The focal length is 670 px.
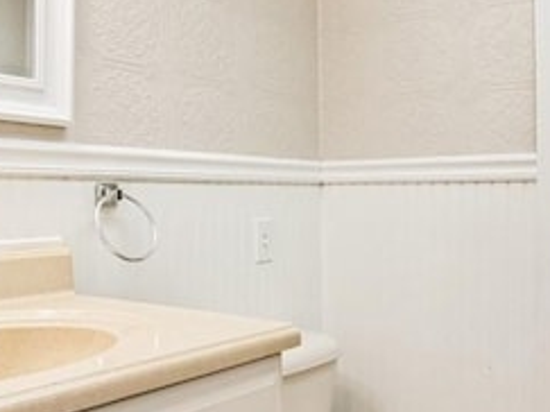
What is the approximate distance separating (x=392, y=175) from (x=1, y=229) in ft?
3.54

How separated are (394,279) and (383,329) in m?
0.15

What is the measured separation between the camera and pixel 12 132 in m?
1.25

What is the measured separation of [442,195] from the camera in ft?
5.91

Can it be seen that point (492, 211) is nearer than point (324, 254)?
Yes

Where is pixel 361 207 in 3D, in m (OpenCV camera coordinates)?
(0.25, 0.00, 1.96)

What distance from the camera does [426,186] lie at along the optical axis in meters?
1.83

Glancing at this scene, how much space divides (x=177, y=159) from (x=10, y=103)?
0.44 m

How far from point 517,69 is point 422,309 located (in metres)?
0.67

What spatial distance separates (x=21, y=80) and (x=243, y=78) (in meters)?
0.67

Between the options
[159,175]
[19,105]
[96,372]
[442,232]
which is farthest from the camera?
[442,232]

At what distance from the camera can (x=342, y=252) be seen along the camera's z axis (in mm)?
1995

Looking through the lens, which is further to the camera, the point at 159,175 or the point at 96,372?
the point at 159,175

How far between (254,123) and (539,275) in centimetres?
81

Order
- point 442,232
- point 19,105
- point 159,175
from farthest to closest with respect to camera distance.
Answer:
1. point 442,232
2. point 159,175
3. point 19,105

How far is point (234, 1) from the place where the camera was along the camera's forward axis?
1748 millimetres

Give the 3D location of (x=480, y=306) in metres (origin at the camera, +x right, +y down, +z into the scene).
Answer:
(0.53, 0.26, 1.74)

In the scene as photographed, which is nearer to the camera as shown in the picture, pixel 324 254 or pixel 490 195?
pixel 490 195

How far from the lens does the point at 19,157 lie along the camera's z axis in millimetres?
1249

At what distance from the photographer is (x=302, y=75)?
6.50 ft

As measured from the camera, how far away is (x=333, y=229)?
79.3 inches

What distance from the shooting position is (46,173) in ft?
4.25

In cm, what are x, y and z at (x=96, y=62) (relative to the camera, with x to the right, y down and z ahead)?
(-38, -30, 140)
